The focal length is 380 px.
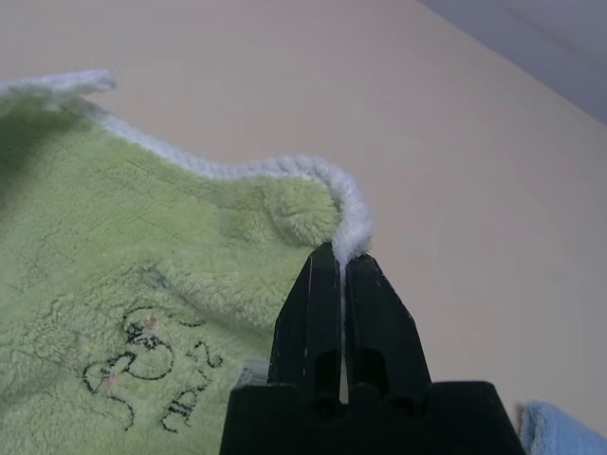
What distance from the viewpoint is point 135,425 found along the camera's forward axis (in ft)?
0.453

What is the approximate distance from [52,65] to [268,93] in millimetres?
176

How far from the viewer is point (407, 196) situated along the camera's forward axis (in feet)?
1.134

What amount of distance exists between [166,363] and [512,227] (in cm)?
36.6

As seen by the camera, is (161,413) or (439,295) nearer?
(161,413)

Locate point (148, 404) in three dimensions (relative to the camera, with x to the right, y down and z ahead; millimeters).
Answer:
(-58, 68, 141)

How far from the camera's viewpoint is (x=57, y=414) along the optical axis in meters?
0.132

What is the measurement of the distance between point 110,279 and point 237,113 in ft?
0.716

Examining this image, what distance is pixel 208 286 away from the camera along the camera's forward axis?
13.2 centimetres

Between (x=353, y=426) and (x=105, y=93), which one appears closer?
(x=353, y=426)

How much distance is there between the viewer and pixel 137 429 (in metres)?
0.138

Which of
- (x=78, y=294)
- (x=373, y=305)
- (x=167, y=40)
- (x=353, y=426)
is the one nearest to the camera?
(x=353, y=426)

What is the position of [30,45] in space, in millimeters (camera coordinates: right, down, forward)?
(-201, -135, 278)

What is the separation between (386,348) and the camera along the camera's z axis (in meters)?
0.077

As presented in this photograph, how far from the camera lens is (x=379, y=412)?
62 mm

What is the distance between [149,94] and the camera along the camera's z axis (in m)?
0.295

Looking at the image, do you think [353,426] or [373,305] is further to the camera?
[373,305]

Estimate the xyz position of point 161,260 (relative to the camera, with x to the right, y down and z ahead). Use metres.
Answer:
(-0.052, 0.013, 0.142)

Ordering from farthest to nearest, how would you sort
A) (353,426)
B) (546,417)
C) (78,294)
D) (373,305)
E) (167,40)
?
(167,40) → (546,417) → (78,294) → (373,305) → (353,426)

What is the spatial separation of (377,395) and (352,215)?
0.198 ft

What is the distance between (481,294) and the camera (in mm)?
304

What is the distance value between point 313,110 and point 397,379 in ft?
1.102

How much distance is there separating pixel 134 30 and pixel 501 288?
0.398m
